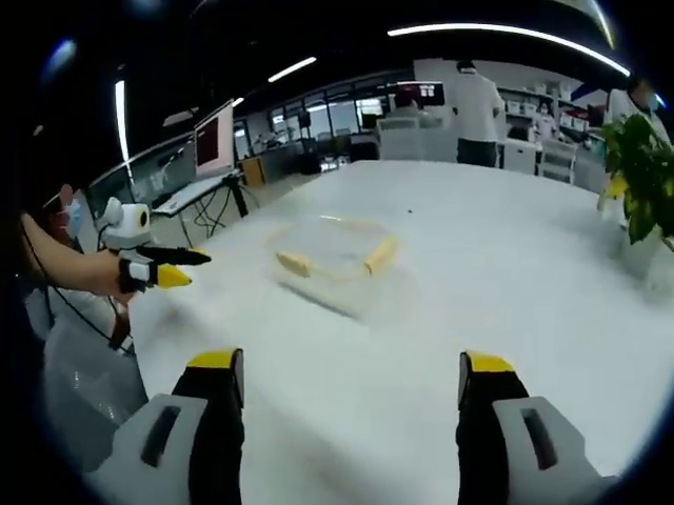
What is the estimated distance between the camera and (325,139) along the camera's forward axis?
4.83 metres

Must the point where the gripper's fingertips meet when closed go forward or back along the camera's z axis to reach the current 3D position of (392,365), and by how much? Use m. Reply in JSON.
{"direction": "forward", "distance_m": 0.072}

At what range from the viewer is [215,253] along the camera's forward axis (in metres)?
0.49

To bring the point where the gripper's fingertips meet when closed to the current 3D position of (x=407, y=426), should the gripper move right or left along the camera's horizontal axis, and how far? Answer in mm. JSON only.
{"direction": "right", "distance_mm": 41}

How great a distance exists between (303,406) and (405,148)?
138.1cm

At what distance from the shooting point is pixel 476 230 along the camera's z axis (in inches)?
14.77

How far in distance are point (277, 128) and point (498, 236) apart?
5.90m

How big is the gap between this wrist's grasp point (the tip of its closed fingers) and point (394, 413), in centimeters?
9.3

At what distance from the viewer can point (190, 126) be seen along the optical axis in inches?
147.91

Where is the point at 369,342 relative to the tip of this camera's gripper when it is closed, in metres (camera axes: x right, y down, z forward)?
(0.015, 0.038, 0.100)

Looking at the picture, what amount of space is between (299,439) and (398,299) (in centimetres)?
20.0

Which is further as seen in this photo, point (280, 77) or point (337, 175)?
point (280, 77)

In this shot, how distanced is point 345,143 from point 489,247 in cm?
516.0

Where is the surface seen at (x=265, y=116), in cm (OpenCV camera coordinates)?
(-204.1, -363.6, 469.8)

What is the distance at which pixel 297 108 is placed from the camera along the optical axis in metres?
4.62

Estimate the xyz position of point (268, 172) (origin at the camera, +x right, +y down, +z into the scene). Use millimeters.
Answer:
(-1839, -2027, 4871)

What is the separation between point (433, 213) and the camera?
18.30 inches

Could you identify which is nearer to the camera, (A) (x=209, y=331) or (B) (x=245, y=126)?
(A) (x=209, y=331)

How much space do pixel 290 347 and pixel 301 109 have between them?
5856 mm

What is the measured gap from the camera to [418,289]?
0.28 metres

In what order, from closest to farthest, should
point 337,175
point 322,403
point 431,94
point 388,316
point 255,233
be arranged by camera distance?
point 322,403 → point 388,316 → point 255,233 → point 337,175 → point 431,94

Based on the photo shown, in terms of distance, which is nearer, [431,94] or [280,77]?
[431,94]

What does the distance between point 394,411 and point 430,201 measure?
0.49m

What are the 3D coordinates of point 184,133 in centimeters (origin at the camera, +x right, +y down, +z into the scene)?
(-389.6, -300.9, 376.8)

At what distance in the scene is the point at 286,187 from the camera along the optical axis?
4312 mm

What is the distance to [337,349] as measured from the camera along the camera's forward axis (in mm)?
227

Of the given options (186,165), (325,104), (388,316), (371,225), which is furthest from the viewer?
(325,104)
